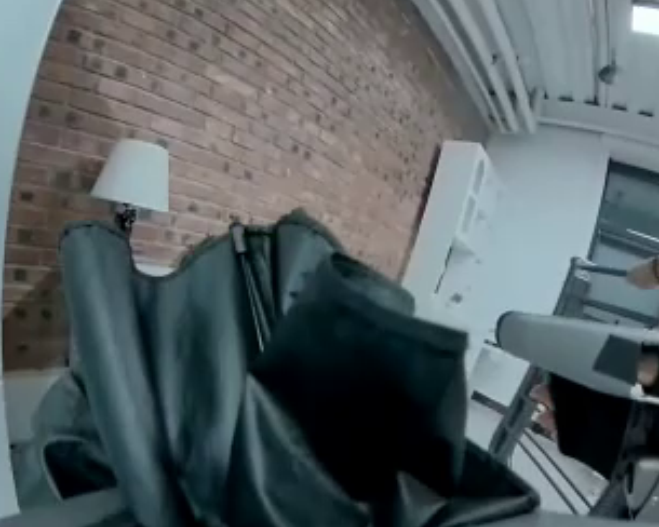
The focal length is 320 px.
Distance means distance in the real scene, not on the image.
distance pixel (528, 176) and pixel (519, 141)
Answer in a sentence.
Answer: The distance of pixel (528, 176) from pixel (519, 141) is about 0.38 meters.
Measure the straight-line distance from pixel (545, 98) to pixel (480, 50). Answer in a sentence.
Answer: The distance from pixel (545, 98) to pixel (480, 50) is 1.47 meters.
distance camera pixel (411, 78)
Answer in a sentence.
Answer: Along the camera's viewing axis, pixel (411, 78) is 1.98 meters out.
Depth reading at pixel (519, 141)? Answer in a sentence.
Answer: The distance from the camera to pixel (519, 141) comes out to 3.14 meters.
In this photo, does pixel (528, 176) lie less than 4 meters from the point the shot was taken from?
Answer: yes
